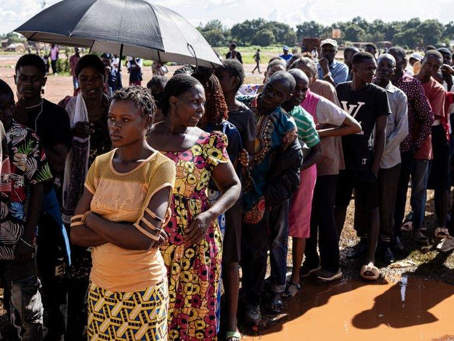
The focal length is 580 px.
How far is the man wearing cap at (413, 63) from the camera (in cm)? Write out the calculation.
Edge pixels: (418, 52), (410, 74)
True span ~ 37.5 cm
Apparent span = sqrt((418 - 410)**2 + (74 - 52)**2) = 23 px
Distance from the camera = focal length * true span / apparent span = 580 * 37.5 / 23 = 945.7 cm
